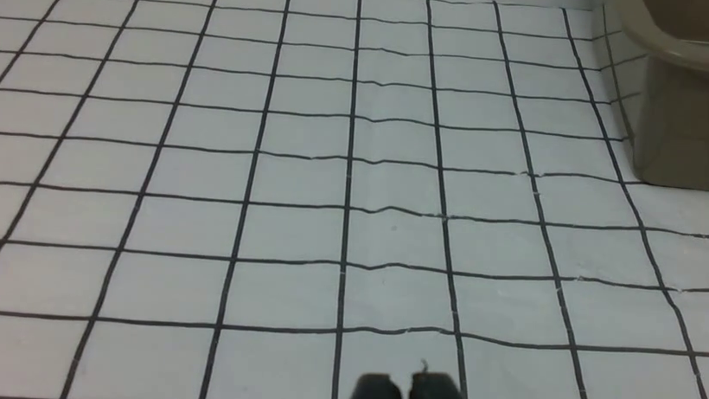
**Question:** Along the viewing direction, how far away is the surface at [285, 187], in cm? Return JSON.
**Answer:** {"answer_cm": 37.5}

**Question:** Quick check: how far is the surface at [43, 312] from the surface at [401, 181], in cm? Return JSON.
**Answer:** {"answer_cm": 17.2}

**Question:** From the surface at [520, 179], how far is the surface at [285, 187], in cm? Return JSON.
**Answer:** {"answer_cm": 11.9}

